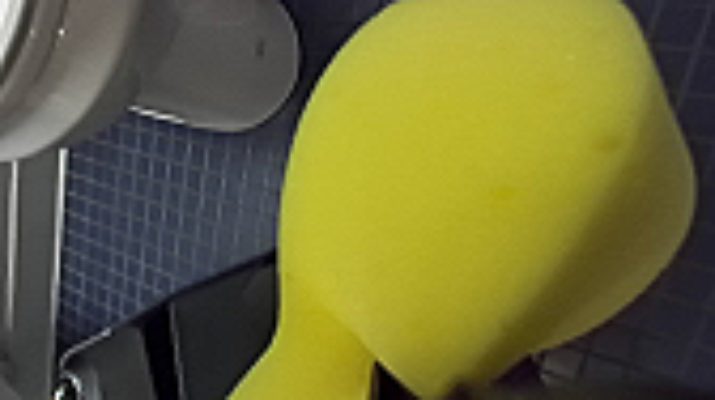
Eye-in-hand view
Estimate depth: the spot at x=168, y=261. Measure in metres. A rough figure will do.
Approximately 0.83 m.
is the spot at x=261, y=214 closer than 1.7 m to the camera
Yep.
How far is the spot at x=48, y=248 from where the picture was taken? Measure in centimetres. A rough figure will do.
Approximately 97 cm.
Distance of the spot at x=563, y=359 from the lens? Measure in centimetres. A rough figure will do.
Approximately 52 cm.
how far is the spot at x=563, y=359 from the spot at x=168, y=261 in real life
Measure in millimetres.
Approximately 777 mm.
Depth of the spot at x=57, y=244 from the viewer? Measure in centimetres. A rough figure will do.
Approximately 98 cm.
